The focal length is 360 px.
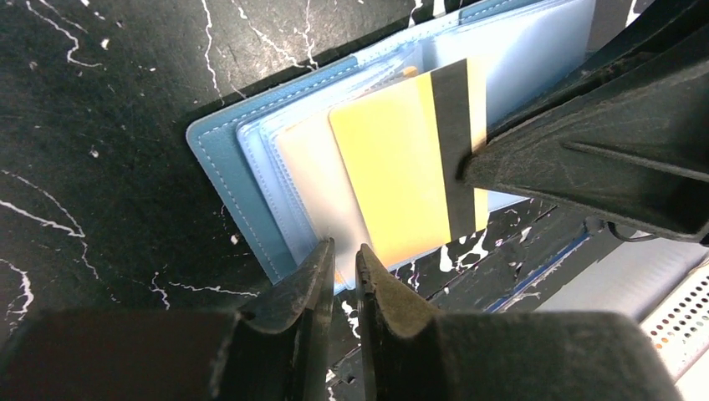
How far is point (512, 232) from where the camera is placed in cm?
24.3

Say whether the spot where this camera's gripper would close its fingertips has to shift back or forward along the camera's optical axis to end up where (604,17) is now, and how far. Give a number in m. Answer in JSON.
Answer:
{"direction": "forward", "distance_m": 0.032}

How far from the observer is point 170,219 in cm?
11.8

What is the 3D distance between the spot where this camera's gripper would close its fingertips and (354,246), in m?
0.007

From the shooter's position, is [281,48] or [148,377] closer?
[148,377]

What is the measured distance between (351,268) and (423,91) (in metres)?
0.080

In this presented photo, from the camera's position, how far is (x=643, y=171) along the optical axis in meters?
0.124

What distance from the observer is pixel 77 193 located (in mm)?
101

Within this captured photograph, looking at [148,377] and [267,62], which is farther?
[267,62]

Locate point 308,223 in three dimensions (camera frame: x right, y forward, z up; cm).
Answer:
(-1.5, 13.9, -0.7)

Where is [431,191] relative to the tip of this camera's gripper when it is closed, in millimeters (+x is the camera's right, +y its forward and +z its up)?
(37, 0, 23)

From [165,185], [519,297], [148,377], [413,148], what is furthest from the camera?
[519,297]

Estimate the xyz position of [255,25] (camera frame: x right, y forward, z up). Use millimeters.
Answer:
(-27, 104, 51)

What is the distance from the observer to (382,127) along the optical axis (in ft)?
0.419

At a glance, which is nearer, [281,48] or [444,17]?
[281,48]

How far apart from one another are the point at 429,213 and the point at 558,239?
188 mm

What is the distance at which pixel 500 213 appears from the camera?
22.2 centimetres

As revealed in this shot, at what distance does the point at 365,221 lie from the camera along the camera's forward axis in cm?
14.8

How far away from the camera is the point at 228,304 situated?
148 mm

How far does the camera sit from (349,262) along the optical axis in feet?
0.520

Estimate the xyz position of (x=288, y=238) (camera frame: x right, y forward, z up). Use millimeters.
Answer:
(-23, 140, -13)

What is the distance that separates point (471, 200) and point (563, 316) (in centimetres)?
13.1

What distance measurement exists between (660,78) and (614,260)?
36.2 centimetres

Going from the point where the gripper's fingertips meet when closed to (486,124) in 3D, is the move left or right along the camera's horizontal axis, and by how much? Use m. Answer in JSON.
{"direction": "right", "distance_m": 0.062}

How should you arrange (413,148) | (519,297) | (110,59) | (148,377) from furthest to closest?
(519,297), (413,148), (110,59), (148,377)

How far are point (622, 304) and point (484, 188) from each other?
1.710 ft
